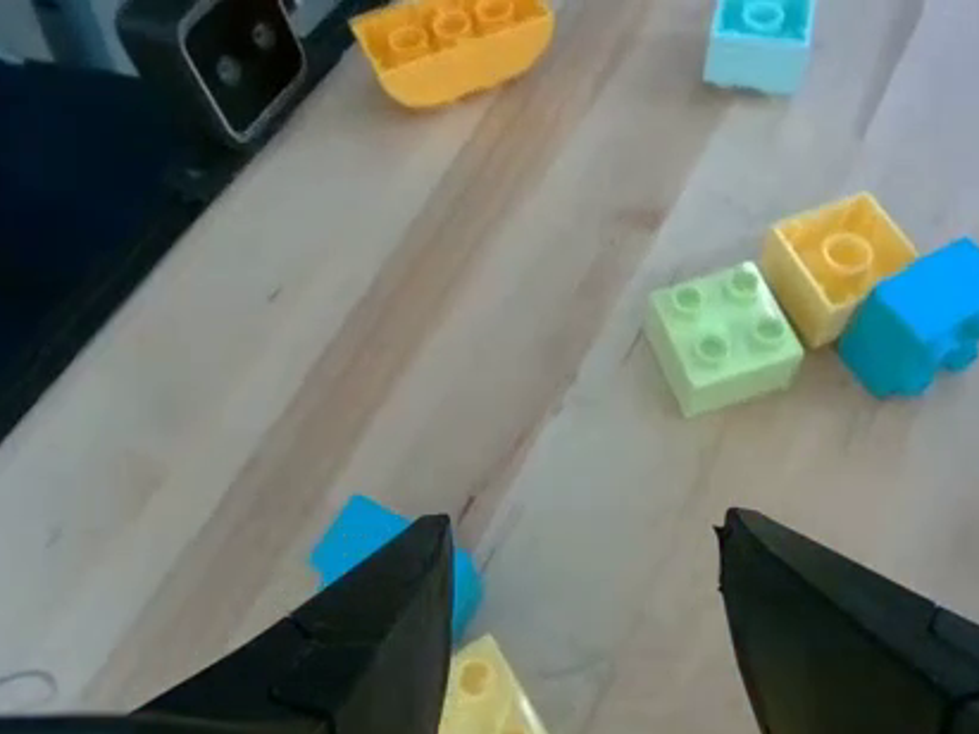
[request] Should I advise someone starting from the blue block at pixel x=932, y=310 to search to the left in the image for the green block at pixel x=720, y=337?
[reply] Yes.
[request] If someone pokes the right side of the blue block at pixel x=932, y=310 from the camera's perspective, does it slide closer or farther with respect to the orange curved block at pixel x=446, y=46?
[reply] Closer.
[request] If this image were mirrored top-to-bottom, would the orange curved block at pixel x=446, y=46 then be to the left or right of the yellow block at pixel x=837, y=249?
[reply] Left.
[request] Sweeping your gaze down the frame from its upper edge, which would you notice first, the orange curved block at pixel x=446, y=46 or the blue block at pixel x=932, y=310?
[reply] The orange curved block.
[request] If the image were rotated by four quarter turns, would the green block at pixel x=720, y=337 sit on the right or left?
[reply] Right.
